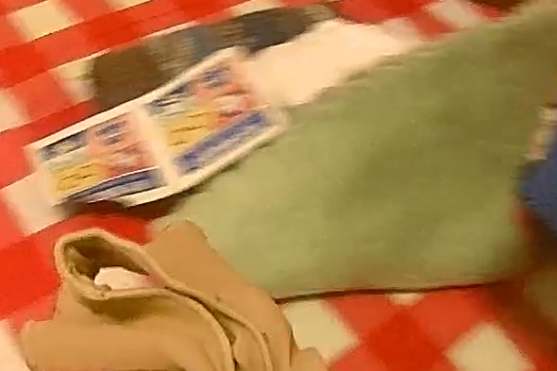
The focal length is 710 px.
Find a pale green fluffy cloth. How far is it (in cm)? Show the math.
Location: (389, 186)
Endpoints: (381, 64), (475, 282)
Apparent span = √((475 - 381)² + (282 - 64)²) = 237 px
Real span ≈ 9.9 cm
Depth = focal length × real span / apparent span = 710 × 9.9 / 237 = 29.7 cm
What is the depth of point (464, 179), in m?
0.286
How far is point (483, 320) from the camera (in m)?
0.288
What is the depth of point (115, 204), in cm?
28.4
